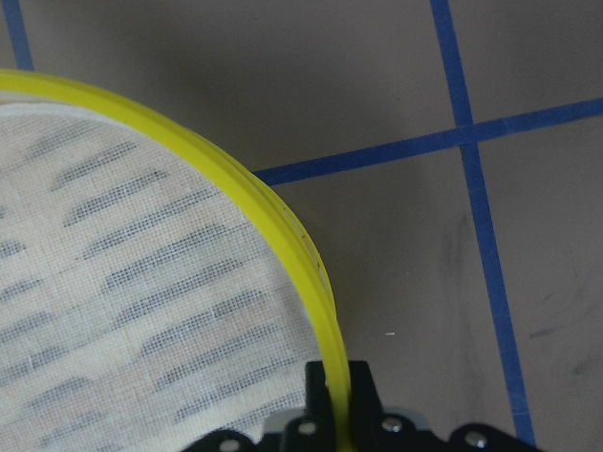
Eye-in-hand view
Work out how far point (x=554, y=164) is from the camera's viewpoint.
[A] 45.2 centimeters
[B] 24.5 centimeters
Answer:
[B]
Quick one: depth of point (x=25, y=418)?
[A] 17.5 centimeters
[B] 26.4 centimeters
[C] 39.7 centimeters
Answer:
[A]
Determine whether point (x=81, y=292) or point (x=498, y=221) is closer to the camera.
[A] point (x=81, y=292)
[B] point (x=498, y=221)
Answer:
[A]
